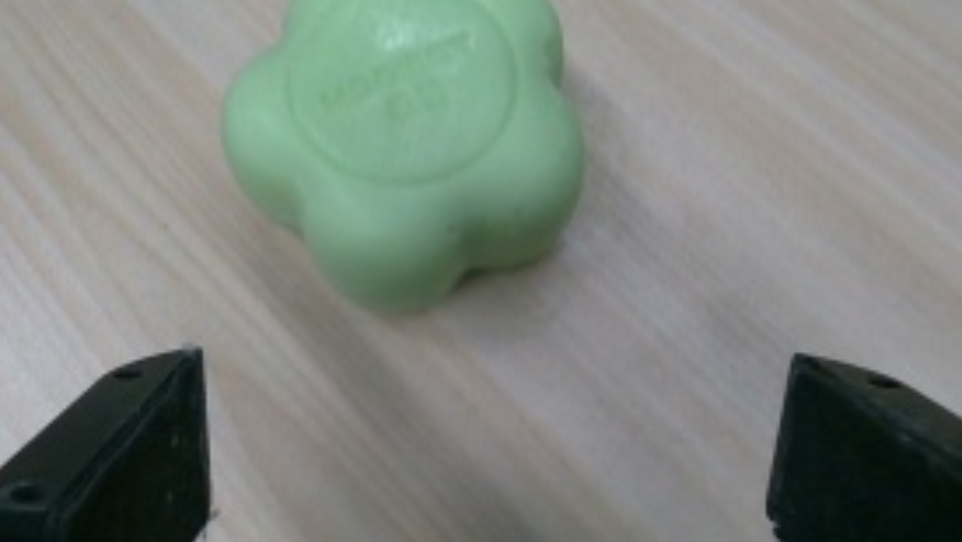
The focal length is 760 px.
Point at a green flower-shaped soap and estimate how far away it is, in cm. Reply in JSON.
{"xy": [404, 134], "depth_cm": 12.5}
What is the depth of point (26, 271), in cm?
16.0
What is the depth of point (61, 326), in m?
0.16
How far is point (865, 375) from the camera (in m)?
0.09
